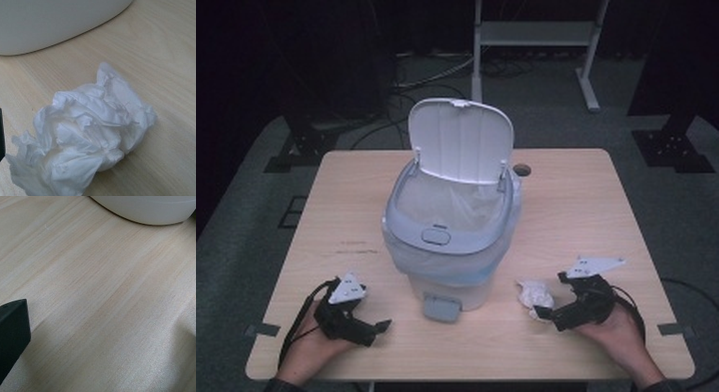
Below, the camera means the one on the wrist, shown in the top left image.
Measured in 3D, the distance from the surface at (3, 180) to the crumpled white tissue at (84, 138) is 7 centimetres.
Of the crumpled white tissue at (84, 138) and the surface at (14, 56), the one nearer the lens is the crumpled white tissue at (84, 138).
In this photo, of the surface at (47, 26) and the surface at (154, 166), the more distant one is the surface at (47, 26).
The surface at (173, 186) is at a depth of 12 centimetres.
